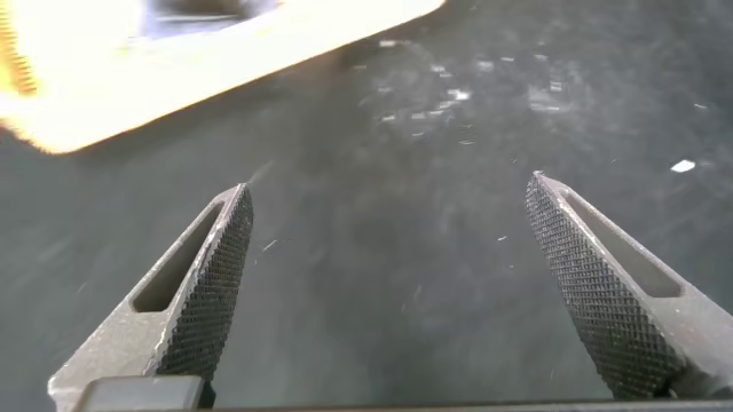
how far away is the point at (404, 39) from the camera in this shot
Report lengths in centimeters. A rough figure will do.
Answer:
It's about 37 centimeters away.
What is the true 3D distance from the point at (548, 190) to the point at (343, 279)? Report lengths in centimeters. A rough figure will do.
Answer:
About 22 centimeters.
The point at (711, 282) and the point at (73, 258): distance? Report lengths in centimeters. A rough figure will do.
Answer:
Somewhere around 56 centimeters.
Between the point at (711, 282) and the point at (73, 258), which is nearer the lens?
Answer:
The point at (73, 258) is the nearer one.
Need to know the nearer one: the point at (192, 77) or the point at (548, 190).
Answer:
The point at (548, 190) is closest.
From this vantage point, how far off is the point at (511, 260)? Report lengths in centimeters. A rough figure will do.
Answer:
I'd say 33 centimeters.
